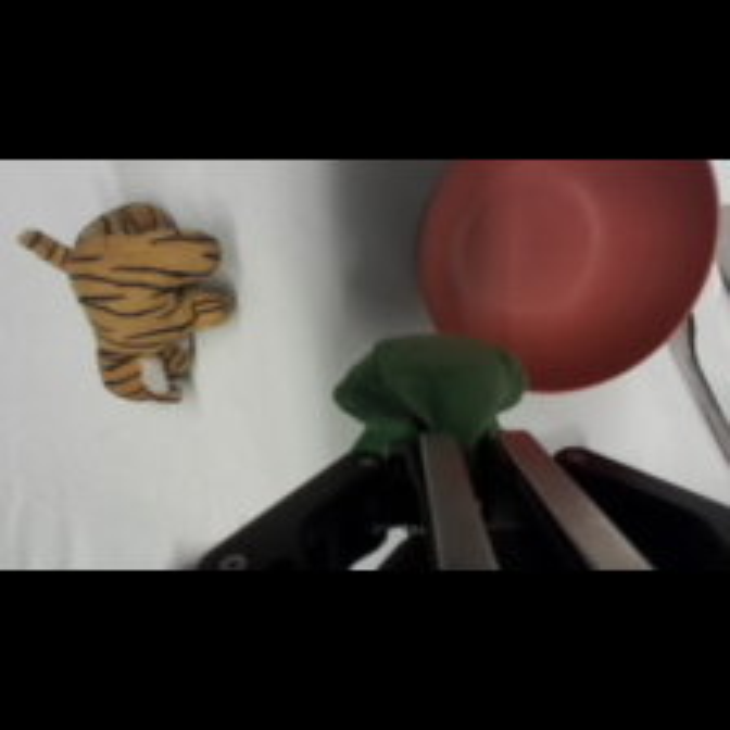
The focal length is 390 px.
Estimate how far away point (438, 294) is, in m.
0.27
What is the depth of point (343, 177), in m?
0.28
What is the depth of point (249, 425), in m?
0.33
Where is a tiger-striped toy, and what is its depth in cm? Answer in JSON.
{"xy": [131, 272], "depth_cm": 22.9}
